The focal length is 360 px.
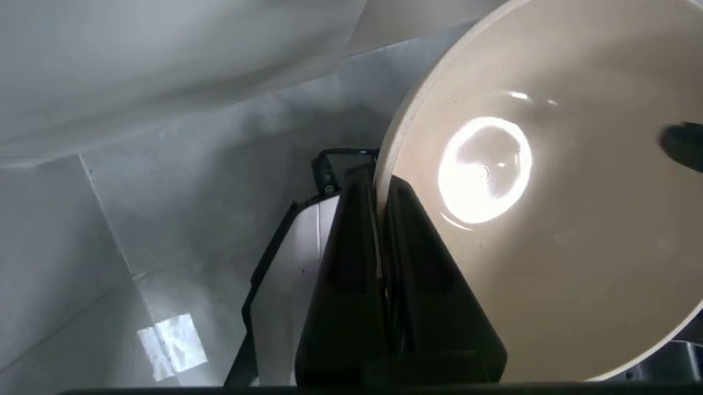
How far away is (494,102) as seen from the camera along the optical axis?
0.16 metres

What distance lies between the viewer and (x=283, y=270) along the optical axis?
1.404ft

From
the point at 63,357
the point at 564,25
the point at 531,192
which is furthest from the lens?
the point at 63,357

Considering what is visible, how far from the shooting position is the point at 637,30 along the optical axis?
4.96 inches

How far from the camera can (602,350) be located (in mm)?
139

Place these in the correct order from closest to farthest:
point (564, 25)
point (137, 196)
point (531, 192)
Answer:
point (564, 25), point (531, 192), point (137, 196)

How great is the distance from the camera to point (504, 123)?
0.17 metres

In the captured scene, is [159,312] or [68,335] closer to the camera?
[68,335]

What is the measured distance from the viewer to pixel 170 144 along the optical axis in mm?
566

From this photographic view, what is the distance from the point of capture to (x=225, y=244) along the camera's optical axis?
0.63 m

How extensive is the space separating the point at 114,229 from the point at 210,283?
18.0 centimetres

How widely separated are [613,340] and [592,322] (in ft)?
0.04

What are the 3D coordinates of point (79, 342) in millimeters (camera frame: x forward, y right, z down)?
(444, -350, 181)

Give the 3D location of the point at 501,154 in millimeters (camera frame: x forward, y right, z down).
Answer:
(171, 70, -23)

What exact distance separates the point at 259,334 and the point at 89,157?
391 millimetres

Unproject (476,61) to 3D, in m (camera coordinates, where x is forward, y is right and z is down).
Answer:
(0.134, 0.046, -0.053)

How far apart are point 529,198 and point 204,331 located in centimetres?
66.5

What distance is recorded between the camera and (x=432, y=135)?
152 mm

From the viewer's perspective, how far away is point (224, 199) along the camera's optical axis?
60.7cm

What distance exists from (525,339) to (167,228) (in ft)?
1.94

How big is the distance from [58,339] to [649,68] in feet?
1.91

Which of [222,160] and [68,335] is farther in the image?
[222,160]

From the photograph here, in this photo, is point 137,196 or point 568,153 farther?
point 137,196
